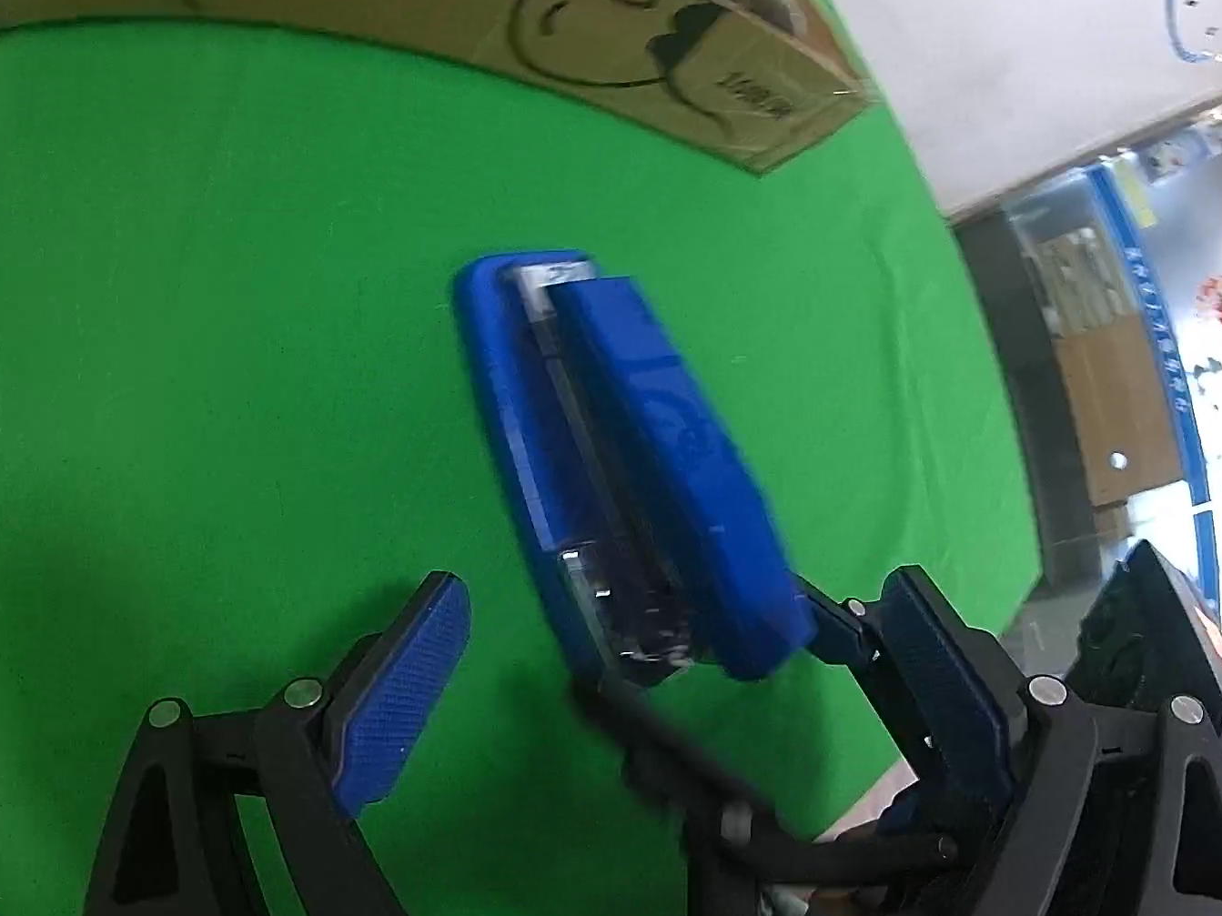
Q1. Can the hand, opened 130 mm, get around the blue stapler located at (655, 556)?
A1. Yes

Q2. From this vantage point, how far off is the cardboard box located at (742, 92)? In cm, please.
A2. Roughly 22.6 cm.

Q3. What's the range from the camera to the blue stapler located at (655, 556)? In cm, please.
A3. The camera is 14.9 cm from the blue stapler located at (655, 556).

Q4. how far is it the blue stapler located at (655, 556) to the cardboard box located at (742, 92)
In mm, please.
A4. 205 mm

